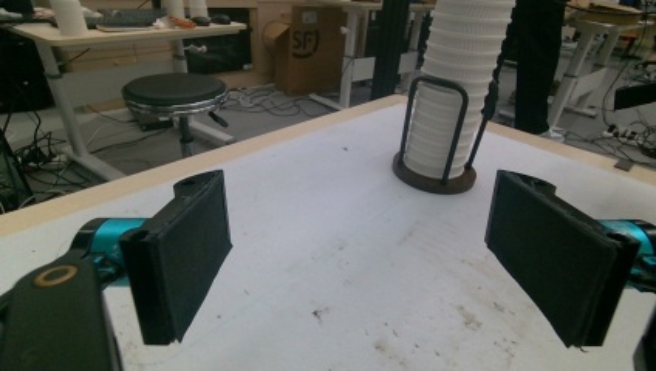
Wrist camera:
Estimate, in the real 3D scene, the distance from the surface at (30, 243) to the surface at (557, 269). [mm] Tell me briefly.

I get 381 millimetres.

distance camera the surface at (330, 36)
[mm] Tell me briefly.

Maybe 2557 millimetres.

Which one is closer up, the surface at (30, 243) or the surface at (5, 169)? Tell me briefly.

the surface at (30, 243)

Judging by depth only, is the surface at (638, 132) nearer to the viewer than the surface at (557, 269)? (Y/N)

N

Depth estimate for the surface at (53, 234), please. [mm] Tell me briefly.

Around 301 millimetres.

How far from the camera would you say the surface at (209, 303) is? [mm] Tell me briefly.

About 251 millimetres.

